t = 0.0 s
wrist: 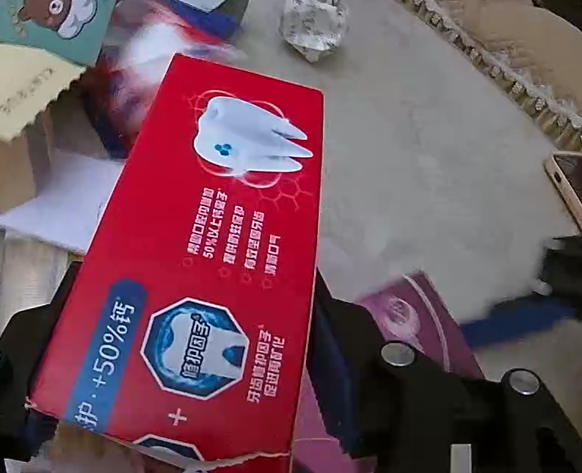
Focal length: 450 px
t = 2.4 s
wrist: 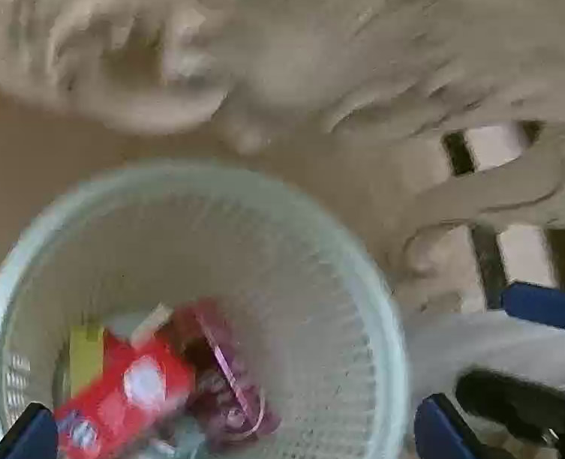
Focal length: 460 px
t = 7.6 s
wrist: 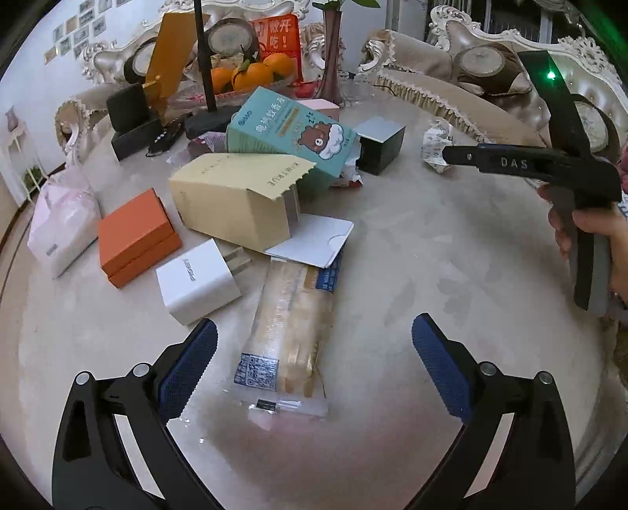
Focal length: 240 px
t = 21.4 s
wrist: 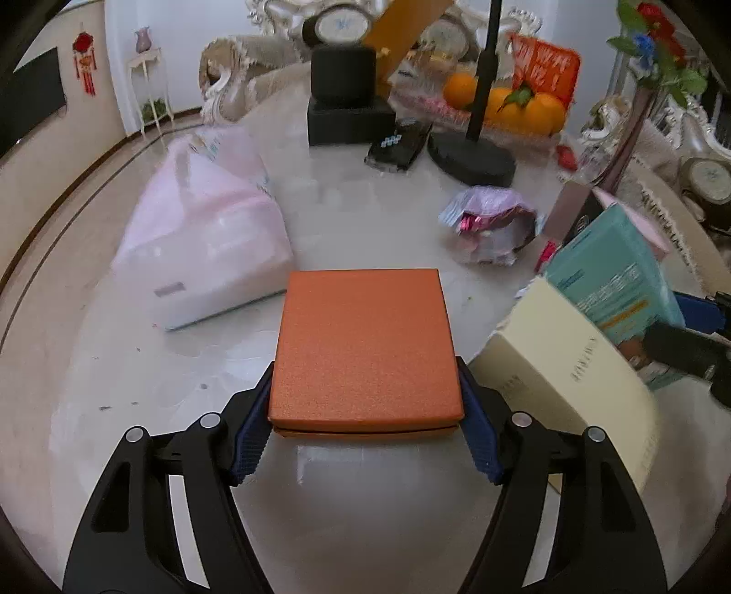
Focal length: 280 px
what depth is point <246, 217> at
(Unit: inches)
4.7 inches
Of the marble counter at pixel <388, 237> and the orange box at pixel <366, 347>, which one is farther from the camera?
The marble counter
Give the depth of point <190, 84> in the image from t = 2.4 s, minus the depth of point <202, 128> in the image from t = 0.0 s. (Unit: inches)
3.0 inches
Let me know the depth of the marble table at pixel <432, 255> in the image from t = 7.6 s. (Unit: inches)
6.7 inches
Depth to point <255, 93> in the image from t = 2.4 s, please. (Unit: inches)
7.7 inches
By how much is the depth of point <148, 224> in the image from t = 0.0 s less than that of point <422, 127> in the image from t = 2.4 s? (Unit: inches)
6.9 inches
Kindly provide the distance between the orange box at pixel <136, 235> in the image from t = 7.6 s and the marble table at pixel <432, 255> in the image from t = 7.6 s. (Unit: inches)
8.9 inches
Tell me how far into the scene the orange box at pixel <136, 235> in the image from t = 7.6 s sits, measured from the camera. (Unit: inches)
5.7 inches
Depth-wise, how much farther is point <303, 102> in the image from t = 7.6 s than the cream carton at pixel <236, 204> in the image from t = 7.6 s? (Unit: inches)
3.1 inches
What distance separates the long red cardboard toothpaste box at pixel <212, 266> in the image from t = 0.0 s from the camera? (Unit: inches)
3.5 inches
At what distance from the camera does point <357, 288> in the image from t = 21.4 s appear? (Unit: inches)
4.4 inches
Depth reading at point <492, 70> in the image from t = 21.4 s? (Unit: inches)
7.8 inches
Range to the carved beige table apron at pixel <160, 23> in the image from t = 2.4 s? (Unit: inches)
5.9 inches
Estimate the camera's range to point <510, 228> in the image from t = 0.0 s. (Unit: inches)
10.4 inches
